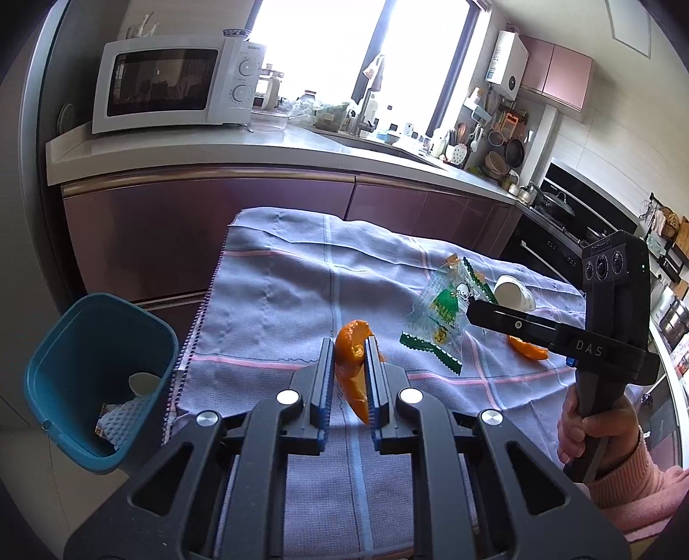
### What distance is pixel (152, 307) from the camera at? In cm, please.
52.2

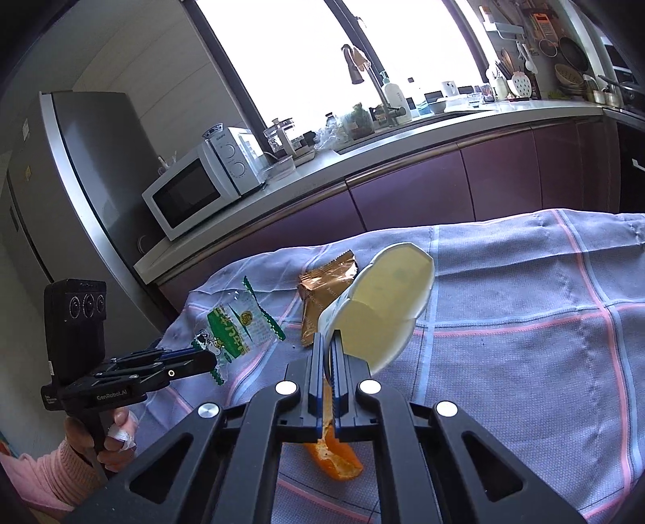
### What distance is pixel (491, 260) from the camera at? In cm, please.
20.4

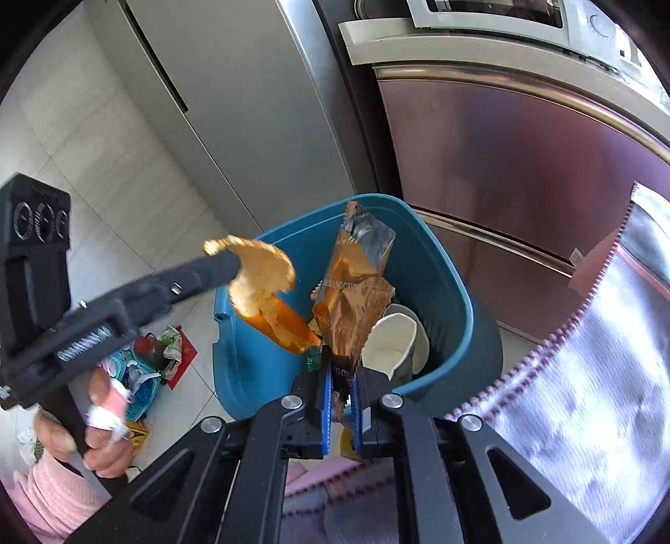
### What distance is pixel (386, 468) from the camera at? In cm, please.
8.0

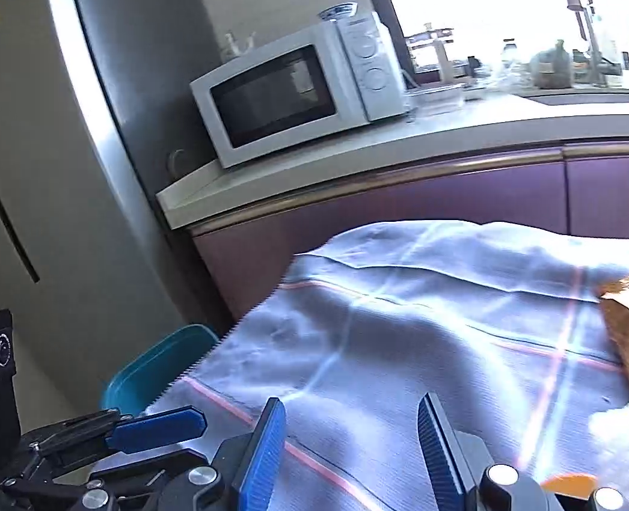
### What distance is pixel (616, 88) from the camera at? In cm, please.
72.3

